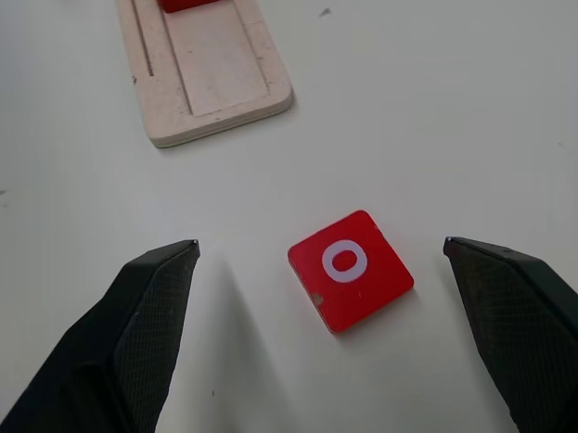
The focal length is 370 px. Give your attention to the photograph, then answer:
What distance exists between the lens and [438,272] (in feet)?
0.40

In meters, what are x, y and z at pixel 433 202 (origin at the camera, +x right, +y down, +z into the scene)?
(0.052, -0.005, 0.132)

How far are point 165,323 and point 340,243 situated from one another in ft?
0.20

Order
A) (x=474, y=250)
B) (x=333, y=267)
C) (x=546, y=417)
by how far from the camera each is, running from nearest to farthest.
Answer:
(x=546, y=417) → (x=474, y=250) → (x=333, y=267)

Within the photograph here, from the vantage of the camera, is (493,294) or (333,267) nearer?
(493,294)

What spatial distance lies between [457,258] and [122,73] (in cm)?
15.4

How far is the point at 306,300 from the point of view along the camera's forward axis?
0.12 m

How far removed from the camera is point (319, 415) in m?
0.11

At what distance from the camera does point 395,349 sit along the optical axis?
11.5 cm

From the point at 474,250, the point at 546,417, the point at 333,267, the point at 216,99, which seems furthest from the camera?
the point at 216,99

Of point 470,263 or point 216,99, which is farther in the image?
point 216,99

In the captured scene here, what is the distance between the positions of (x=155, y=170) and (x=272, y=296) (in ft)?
0.22

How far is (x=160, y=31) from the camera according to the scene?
158mm

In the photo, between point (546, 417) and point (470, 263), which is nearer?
point (546, 417)

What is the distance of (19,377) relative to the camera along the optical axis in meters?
0.12

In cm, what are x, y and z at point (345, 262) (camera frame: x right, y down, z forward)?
(1.8, 1.5, 11.5)

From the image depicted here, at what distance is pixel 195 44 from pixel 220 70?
18 millimetres

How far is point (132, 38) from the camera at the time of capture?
15.7 cm

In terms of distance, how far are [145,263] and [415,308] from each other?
85mm

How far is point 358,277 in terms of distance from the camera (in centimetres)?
11.3

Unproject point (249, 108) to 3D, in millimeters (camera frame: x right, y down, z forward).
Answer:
(-16, -42, 143)

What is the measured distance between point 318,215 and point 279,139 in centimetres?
3.6

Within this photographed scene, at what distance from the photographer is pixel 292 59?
0.16 m
